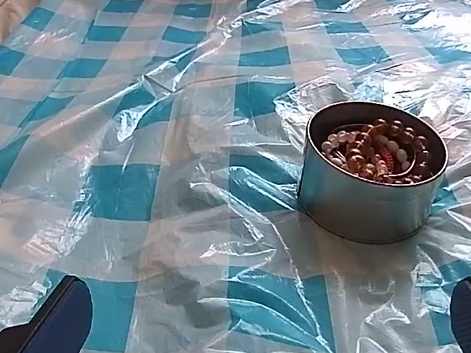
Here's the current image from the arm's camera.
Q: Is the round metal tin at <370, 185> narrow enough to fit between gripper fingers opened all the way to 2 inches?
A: no
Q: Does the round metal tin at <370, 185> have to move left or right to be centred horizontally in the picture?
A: left
